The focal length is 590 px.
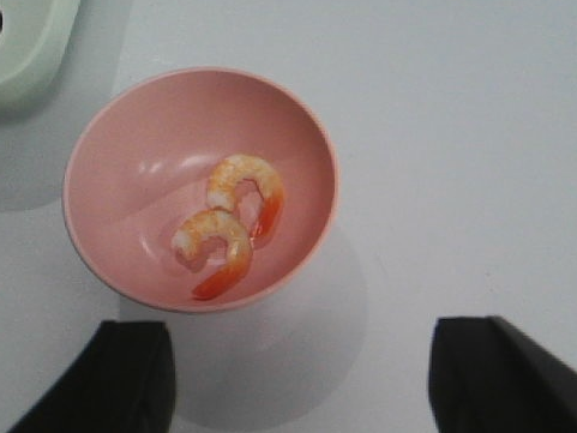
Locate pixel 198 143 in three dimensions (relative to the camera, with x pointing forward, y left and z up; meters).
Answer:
(0.343, 0.052, 0.043)

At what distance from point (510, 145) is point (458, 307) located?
0.11 metres

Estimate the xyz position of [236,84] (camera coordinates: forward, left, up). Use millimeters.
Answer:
(320, 28, 72)

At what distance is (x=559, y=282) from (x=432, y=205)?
0.267ft

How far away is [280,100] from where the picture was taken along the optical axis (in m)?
0.32

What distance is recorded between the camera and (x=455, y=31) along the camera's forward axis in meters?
0.41

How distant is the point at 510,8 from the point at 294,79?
16.5 cm

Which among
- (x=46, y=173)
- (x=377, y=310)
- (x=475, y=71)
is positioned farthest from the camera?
(x=475, y=71)

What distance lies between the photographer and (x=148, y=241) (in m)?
0.33

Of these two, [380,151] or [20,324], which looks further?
[380,151]

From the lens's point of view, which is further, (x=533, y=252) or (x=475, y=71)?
(x=475, y=71)

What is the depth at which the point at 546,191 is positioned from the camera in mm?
358

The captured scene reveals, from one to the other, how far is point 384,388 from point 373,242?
0.08 meters

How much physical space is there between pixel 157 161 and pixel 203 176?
27 mm

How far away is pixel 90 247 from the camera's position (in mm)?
281

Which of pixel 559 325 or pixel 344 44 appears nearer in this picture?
pixel 559 325

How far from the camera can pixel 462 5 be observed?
41.7 centimetres

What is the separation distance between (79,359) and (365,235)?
252 millimetres

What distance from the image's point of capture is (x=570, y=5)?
0.42 m

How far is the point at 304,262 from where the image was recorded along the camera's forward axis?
0.895ft

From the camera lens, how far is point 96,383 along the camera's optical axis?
0.329 feet

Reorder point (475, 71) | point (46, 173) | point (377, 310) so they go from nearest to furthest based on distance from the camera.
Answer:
point (377, 310)
point (46, 173)
point (475, 71)

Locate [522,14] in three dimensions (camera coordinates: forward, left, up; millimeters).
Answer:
(414, -164, 141)
